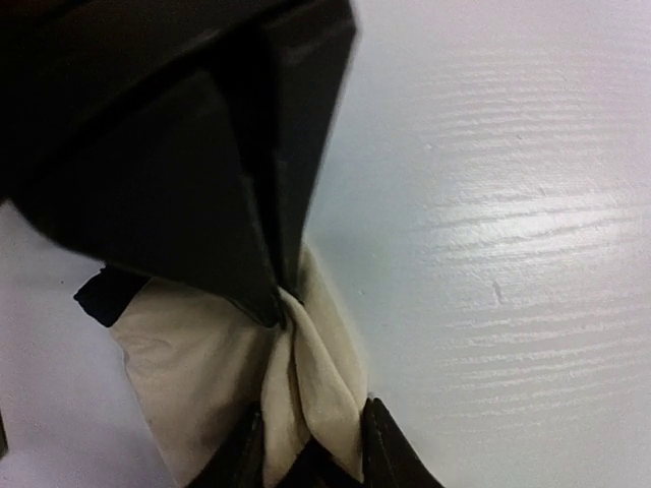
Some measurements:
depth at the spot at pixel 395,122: 9.9 centimeters
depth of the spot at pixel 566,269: 8.4 centimeters
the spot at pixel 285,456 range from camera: 8.5 centimeters
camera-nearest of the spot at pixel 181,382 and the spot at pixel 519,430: the spot at pixel 519,430
